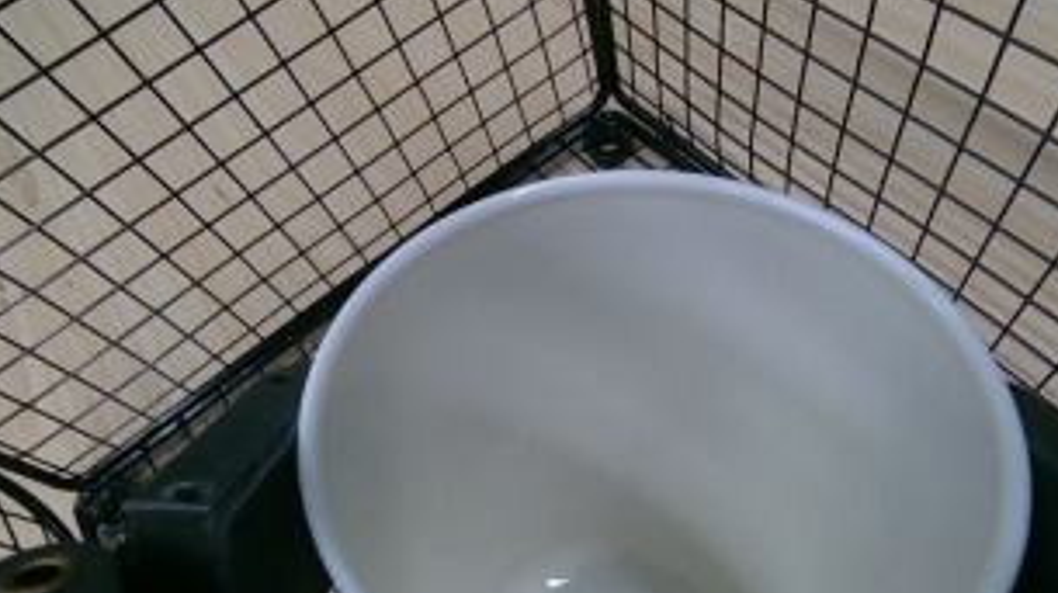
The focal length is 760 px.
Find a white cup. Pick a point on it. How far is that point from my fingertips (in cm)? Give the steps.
Where the fingertips would meet: pixel (613, 387), depth ≈ 11.2 cm
White cup: pixel (664, 456), depth ≈ 11.1 cm
Forward = object depth − fingertip depth = 11.1 − 11.2 = -0.1 cm
Right of the fingertips ≈ 0.7 cm
Down from the fingertips ≈ 1.0 cm
Distance = √(forward² + right² + down²) = √((-0.1)² + 0.7² + 1.0²) = 1.2 cm
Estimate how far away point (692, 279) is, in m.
0.093
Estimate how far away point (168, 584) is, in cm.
5.8
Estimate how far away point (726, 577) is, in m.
0.115
